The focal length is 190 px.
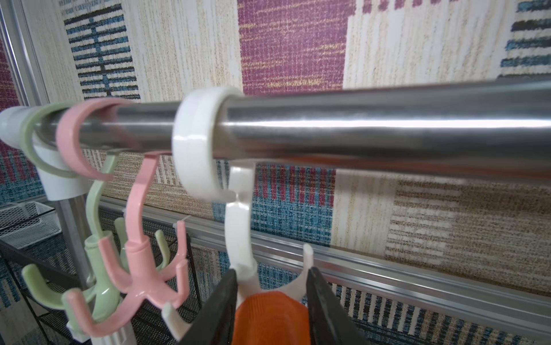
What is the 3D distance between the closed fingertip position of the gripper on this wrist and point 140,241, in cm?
8.2

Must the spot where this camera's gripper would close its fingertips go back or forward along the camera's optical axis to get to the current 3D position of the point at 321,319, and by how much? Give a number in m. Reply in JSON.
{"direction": "back", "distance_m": 0.026}

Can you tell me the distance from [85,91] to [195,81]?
26.5 cm

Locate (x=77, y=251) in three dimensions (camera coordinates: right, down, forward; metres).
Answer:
(-0.149, 0.057, 0.147)

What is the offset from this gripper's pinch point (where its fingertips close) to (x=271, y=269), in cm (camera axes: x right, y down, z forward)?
(-0.1, 12.4, 27.1)

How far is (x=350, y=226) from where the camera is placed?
0.942 feet

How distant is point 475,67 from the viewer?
0.191 metres

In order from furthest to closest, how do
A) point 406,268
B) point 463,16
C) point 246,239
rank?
point 406,268, point 463,16, point 246,239

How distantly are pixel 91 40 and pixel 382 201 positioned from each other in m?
0.534

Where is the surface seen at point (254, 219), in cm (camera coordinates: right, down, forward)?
(-3.1, 8.1, 34.0)

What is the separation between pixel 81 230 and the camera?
14.5 centimetres

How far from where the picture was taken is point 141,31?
297 millimetres

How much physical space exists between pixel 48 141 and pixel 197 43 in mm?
224

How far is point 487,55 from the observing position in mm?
186

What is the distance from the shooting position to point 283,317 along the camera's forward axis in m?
0.084

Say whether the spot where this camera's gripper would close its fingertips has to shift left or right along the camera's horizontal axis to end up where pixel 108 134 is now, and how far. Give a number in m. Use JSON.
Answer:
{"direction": "left", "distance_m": 0.076}

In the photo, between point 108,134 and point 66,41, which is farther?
point 66,41

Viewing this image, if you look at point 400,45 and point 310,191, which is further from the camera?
point 310,191

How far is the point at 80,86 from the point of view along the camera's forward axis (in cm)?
37.8

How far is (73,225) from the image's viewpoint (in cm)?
14.3

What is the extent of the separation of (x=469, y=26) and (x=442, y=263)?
0.262m

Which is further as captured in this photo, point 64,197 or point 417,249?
point 417,249

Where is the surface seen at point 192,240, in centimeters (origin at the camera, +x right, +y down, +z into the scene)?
(-14.0, 11.3, 33.6)

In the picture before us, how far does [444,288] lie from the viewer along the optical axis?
0.225 metres

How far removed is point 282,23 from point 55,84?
0.495 metres

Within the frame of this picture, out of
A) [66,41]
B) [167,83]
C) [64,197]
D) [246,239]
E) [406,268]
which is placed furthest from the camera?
[66,41]

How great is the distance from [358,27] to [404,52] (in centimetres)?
5.5
